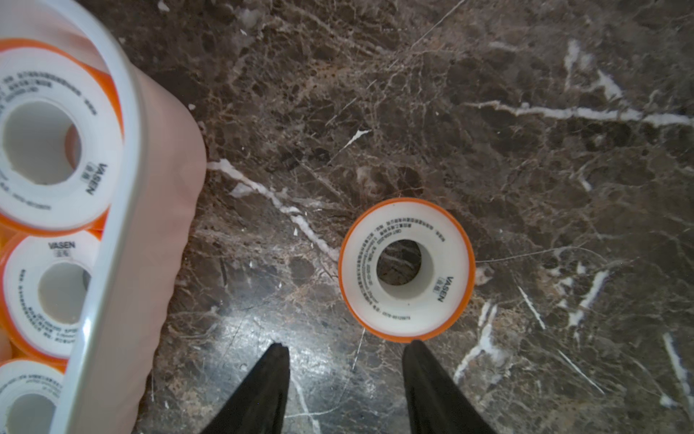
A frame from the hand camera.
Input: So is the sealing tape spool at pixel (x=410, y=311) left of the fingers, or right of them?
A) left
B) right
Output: B)
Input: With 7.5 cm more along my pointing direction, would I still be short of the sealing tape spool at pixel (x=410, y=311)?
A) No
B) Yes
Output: A)
